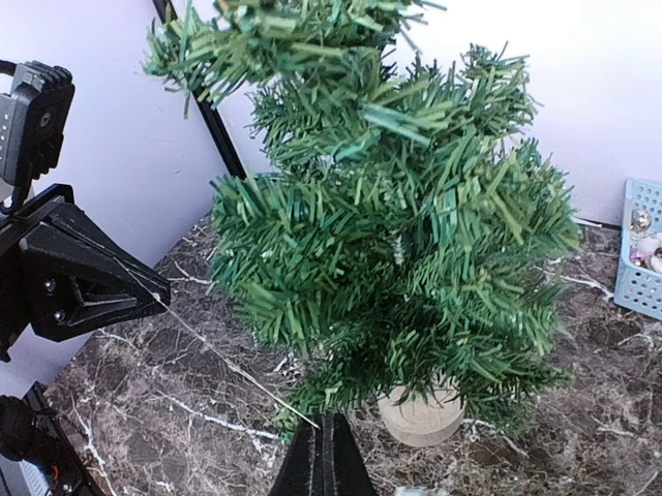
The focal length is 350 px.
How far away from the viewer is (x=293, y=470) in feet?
0.212

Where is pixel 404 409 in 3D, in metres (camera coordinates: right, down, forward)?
(0.082, 0.158, 0.318)

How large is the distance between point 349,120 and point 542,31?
1.514 feet

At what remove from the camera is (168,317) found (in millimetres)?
585

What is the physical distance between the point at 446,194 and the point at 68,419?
26.35 inches

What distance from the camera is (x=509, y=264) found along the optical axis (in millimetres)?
136

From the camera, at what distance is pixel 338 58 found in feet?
0.309

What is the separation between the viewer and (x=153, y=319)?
1.940ft

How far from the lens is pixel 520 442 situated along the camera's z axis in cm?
29.3

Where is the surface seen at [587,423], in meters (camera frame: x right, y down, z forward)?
(0.288, 0.189, 0.277)

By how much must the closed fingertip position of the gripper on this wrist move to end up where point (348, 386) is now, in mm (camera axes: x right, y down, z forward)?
(11, 6, 48)

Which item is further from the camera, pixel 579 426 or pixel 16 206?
pixel 579 426

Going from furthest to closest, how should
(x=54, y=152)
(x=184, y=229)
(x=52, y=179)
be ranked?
(x=184, y=229) > (x=52, y=179) > (x=54, y=152)

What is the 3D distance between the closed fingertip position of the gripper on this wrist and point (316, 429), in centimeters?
1.4

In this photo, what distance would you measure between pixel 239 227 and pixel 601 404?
0.415m

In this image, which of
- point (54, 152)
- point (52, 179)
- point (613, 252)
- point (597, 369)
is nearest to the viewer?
point (54, 152)

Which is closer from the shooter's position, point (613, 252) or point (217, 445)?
point (217, 445)

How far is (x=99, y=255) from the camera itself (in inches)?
6.00

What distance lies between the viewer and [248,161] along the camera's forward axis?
2.934 ft

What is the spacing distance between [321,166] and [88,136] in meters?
0.658

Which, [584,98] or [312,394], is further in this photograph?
[584,98]

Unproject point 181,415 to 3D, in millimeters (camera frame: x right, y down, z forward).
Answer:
(-194, 232, 429)

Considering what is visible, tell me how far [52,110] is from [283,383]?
1.319 feet

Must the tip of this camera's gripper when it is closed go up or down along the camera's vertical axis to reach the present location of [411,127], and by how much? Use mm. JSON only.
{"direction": "up", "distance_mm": 89}

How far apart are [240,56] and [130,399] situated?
21.73 inches

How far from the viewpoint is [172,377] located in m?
0.483

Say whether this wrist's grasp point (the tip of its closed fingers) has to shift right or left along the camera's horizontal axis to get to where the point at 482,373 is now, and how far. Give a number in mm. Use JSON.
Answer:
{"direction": "right", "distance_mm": 76}
